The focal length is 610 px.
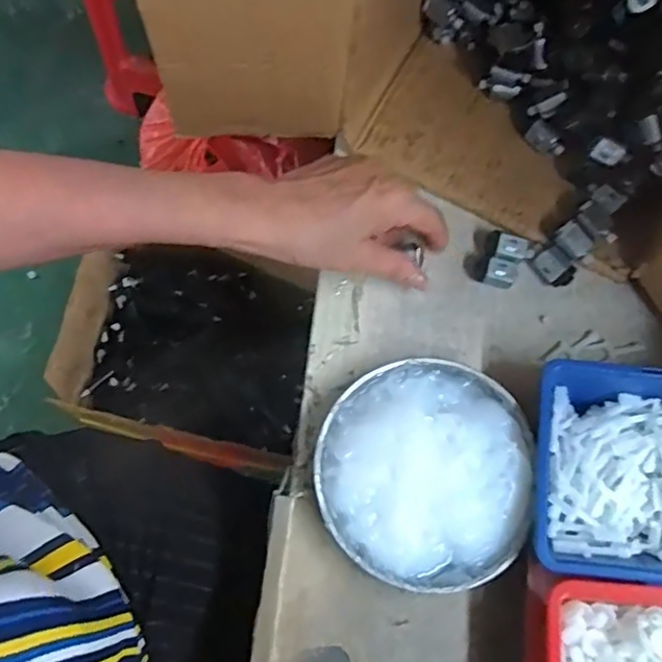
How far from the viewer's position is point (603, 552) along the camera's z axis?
1.154 feet

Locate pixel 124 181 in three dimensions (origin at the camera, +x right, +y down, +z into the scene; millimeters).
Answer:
(-114, -82, 337)

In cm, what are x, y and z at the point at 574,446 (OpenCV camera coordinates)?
(15.0, 7.2, 38.0)

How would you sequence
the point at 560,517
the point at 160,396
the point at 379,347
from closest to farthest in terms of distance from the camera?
the point at 560,517 → the point at 379,347 → the point at 160,396

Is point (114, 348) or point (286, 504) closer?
point (286, 504)

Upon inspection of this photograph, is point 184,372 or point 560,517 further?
point 184,372

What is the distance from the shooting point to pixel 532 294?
16.97 inches

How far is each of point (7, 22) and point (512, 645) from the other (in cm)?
140.9

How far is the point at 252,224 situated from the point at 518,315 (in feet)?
0.645

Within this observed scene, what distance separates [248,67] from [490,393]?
0.824 ft

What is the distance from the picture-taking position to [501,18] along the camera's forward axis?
465 millimetres

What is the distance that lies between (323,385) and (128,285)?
0.441 m

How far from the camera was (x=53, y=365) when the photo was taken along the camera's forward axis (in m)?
0.679

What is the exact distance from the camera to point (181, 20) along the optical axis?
0.336m

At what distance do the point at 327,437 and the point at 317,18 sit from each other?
0.784 ft

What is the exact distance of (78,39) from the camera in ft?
3.919

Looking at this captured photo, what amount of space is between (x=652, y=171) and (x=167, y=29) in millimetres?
326

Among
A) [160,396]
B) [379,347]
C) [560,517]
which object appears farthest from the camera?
[160,396]

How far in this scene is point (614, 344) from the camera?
42.3 cm

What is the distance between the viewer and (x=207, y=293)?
0.785 m

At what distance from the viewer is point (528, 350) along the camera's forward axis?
1.376 feet

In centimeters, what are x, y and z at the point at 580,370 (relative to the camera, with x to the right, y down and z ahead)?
(15.3, 2.5, 37.9)
